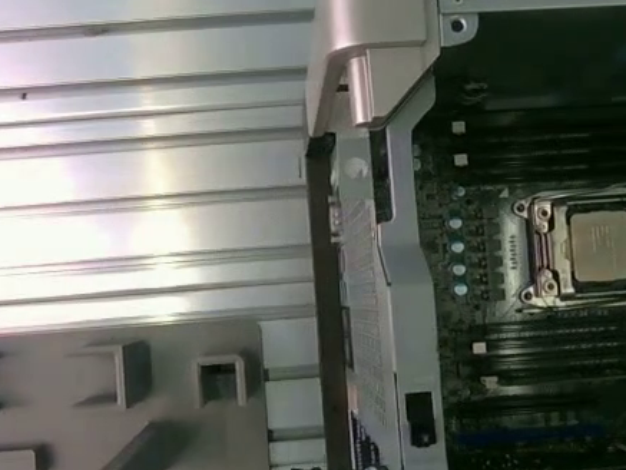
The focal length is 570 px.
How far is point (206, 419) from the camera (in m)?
0.365
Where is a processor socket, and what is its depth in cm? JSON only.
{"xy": [595, 238], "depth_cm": 35.3}
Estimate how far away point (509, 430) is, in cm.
35.3
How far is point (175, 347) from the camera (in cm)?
36.6
